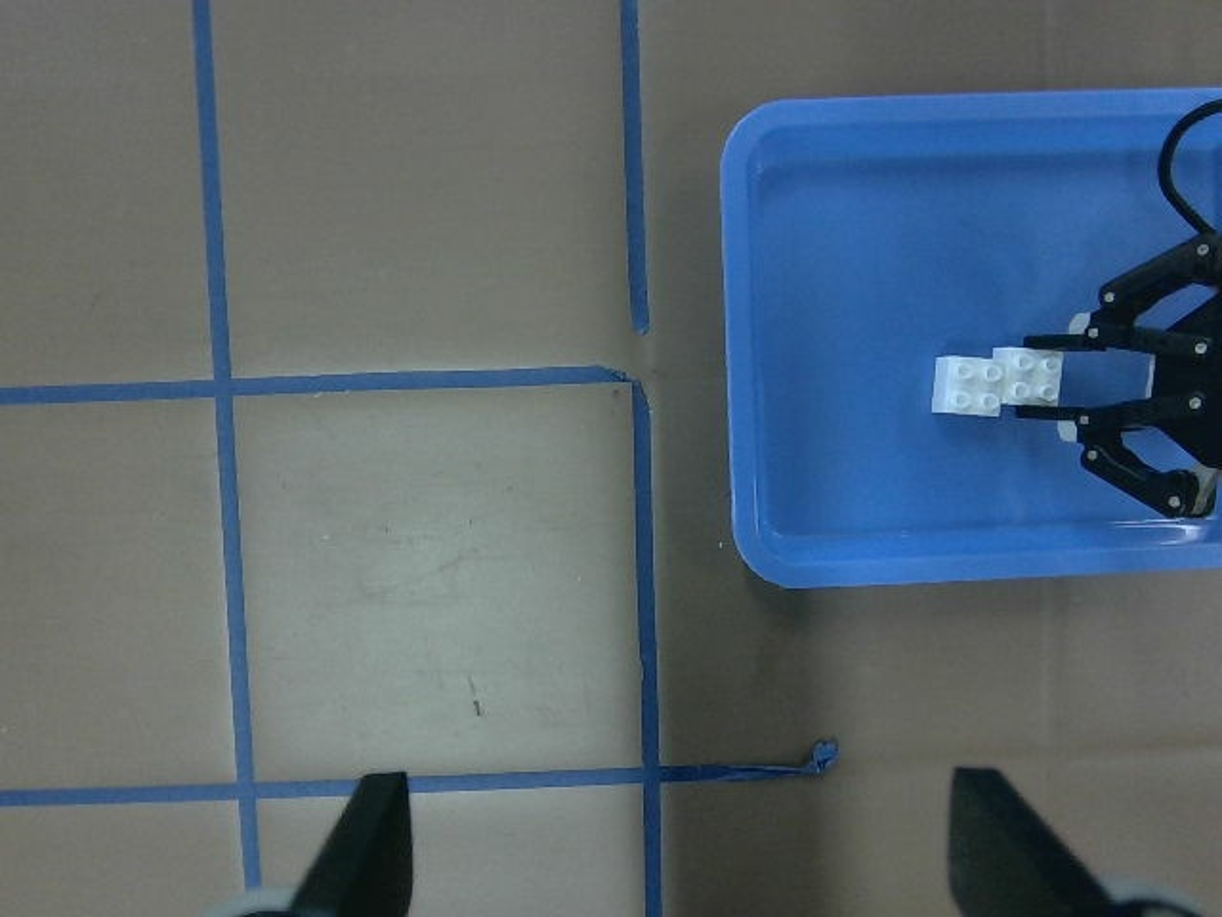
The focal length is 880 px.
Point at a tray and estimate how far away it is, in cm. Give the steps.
Pixel: (909, 230)
Edge pixels: (970, 97), (985, 578)
Size in pixels = sqrt((985 - 970)**2 + (578 - 97)**2) = 481 px
True size ~ 26.5 cm
Depth = focal length * true size / size in pixels = 880 * 26.5 / 481 = 48.5 cm
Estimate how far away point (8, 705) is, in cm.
52.0
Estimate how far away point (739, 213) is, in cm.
47.9
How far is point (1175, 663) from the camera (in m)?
0.532
